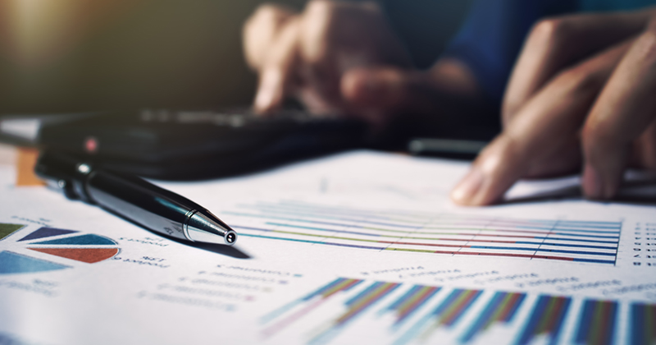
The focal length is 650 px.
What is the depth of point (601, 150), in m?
0.340
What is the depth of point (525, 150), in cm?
34.9
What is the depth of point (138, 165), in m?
0.373
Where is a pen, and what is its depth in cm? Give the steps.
Location: (133, 200)
Edges: (36, 163), (236, 239)
Size in the image = √((236 - 36)² + (239 - 163)²) = 214 px
Actual size ≈ 8.5 cm
Distance = focal length × actual size / size in the image = 650 × 8.5 / 214 = 25.8 cm
